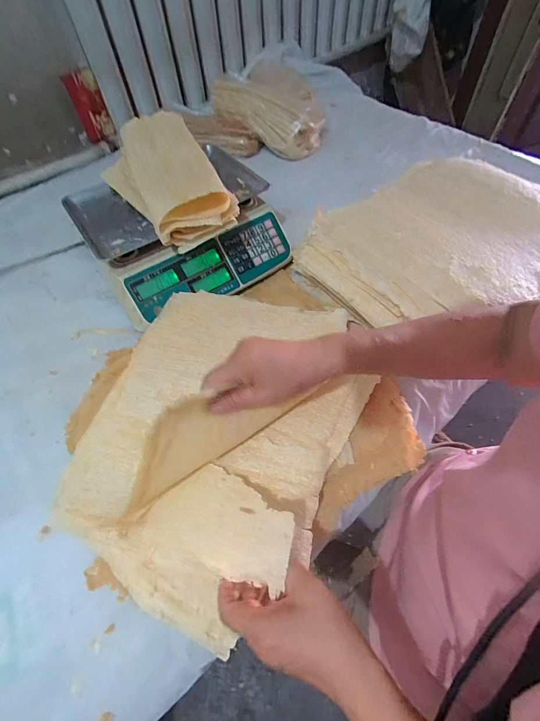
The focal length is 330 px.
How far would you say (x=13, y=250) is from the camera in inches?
27.68

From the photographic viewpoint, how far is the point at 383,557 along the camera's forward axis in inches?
18.02

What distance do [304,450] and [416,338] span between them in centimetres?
17.9

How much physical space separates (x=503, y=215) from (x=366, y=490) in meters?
0.497

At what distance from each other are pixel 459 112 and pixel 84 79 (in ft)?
7.245

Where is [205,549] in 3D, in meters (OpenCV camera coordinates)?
(-0.066, 0.192, 0.334)

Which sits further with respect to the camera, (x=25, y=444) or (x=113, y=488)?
(x=25, y=444)

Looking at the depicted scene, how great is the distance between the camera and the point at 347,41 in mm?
1388

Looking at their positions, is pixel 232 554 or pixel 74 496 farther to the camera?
pixel 74 496

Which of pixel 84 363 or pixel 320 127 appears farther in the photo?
pixel 320 127

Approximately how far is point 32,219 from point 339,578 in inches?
36.95

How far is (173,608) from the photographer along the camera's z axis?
34.1 cm

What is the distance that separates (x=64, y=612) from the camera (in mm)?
370

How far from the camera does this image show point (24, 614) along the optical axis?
373mm

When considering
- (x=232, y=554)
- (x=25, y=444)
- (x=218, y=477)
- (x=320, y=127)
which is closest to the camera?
(x=232, y=554)

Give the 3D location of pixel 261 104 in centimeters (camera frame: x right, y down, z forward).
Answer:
(-2.2, -67.5, 86.7)

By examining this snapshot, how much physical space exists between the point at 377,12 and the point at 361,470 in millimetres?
1879

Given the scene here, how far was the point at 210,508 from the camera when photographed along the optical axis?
1.174 ft

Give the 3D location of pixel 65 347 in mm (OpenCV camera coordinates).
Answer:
(-356, -23, 572)

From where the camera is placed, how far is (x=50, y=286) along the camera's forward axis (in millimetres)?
652

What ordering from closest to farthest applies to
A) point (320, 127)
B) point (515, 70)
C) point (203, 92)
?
1. point (320, 127)
2. point (203, 92)
3. point (515, 70)

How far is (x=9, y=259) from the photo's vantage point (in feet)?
2.268

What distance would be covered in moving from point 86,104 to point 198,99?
0.339 m
